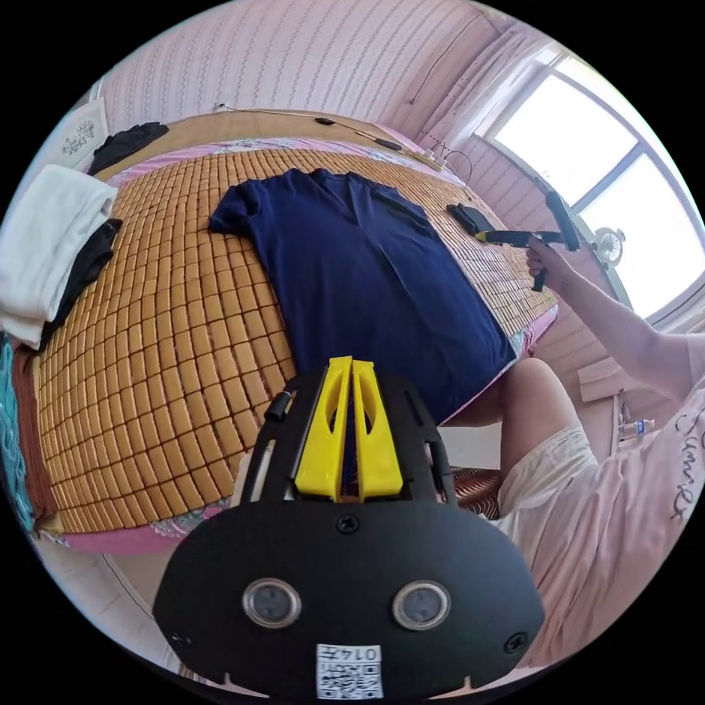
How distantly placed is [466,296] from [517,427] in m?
0.33

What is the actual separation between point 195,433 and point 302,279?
0.26m

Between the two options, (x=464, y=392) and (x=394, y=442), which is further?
(x=464, y=392)

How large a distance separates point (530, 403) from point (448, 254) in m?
0.43

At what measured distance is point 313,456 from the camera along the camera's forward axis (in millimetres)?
68

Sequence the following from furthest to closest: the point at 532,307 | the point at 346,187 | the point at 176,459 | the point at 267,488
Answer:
the point at 532,307 → the point at 346,187 → the point at 176,459 → the point at 267,488

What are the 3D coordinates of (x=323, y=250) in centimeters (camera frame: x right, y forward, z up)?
(-5.2, 35.7, 18.5)

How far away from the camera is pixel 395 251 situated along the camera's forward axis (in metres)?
0.42

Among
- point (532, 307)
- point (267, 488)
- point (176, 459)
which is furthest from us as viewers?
point (532, 307)

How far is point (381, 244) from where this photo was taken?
0.41 meters

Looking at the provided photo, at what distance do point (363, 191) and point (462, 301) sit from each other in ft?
1.28

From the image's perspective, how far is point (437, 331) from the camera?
372mm

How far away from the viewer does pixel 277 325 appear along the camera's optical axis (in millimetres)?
281

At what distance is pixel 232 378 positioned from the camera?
23.5cm

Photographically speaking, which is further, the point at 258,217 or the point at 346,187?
the point at 346,187

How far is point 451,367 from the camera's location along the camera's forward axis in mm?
358

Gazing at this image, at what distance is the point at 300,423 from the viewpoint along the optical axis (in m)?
0.08

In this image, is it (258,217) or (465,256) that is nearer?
(258,217)

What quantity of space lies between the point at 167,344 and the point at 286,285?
19.0cm

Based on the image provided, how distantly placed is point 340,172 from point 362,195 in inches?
6.52

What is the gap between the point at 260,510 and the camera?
1.82 inches

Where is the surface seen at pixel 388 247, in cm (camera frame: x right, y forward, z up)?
(7.5, 41.9, 22.5)

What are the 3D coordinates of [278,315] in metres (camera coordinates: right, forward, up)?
(-0.104, 0.286, 0.052)
